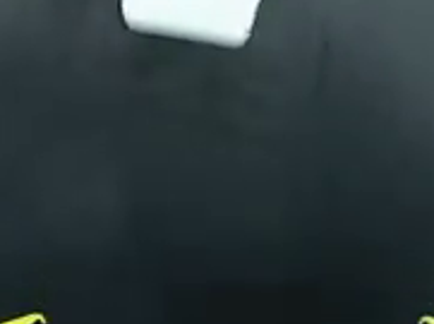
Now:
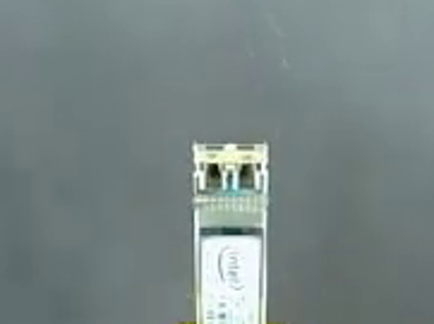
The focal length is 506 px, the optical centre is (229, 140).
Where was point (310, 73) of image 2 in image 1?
[191, 248]
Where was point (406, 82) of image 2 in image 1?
[263, 236]
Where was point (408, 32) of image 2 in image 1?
[260, 194]
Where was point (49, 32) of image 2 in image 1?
[15, 254]
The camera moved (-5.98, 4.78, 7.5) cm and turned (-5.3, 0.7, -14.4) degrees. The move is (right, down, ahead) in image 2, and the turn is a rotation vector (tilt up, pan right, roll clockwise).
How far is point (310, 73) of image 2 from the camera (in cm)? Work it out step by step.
Same point in image 1: (191, 248)
Lens distortion: small
Corrected for the turn = (191, 248) rotated by (5.3, -0.7, 14.4) degrees = (166, 187)
Shift in x = 166 - 310 = -144 px
Pixels from centre = 166 - 229 = -63 px
Depth = (focal length * move right - pixels from centre * move ahead) / shift = (506 * (-5.98) - (-63) * 7.5) / (-144) = (-3025.88 - (-472.5)) / (-144) = -2553.38 / (-144) = 17.7 cm
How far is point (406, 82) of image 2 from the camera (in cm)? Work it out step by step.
Same point in image 1: (263, 236)
Lens distortion: too large to triangulate
Depth ≈ 17.4 cm
